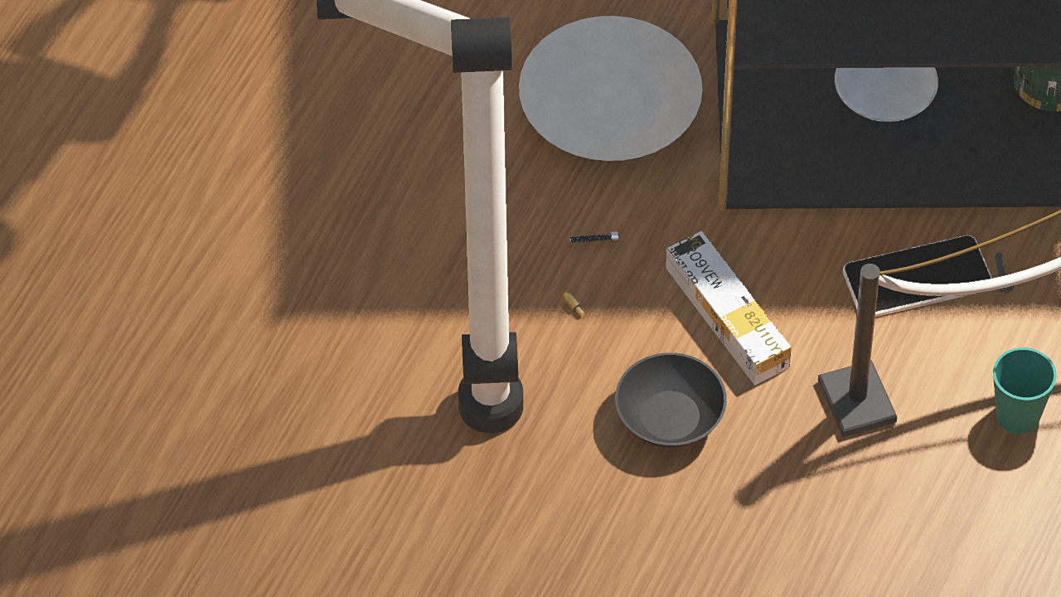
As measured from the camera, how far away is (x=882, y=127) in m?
4.85

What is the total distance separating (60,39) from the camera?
493.2cm

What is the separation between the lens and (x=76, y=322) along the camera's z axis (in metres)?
4.71

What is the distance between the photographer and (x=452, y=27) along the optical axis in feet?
13.84

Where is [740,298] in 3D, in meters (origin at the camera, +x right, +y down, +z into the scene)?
(0.225, 0.000, 4.673)

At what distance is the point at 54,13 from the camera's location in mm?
4954

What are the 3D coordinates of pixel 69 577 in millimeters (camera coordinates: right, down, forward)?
(-478, 289, 4523)

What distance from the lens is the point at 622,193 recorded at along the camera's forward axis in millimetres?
4804

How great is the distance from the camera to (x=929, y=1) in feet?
15.19

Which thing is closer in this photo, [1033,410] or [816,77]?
[1033,410]

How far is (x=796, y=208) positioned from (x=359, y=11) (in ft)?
2.01

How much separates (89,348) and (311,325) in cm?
24.0

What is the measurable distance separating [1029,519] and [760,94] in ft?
2.02

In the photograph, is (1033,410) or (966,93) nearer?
(1033,410)

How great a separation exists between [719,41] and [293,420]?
687 mm

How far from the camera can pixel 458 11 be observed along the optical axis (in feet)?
16.25
